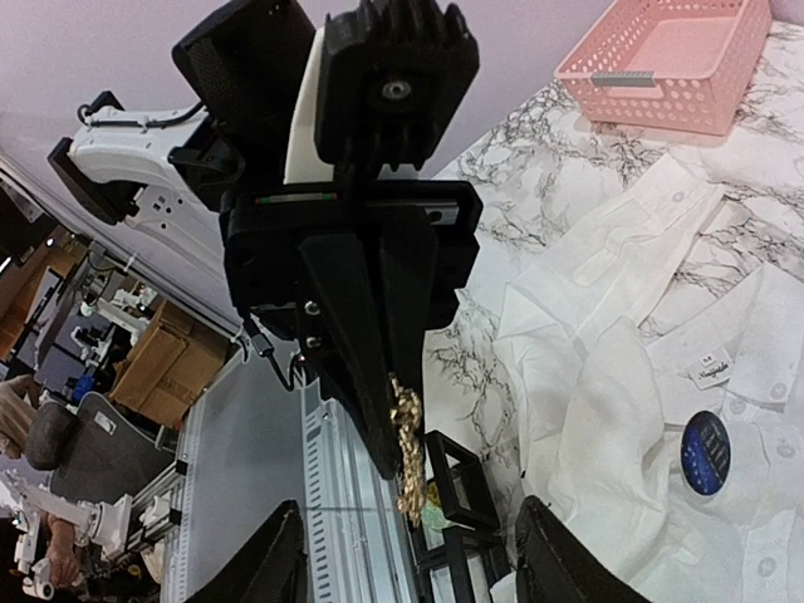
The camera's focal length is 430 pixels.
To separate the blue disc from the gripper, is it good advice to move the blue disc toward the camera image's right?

yes

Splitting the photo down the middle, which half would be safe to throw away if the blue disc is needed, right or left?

left

